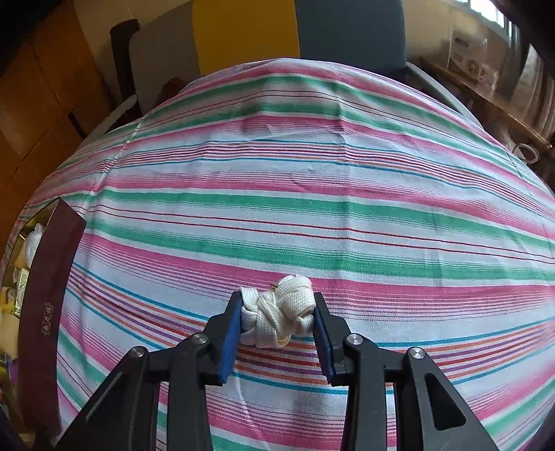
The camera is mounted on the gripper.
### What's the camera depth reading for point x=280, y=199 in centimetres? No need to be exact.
About 17 centimetres

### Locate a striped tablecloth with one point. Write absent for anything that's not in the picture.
x=312, y=207

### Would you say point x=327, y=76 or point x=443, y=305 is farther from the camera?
Point x=327, y=76

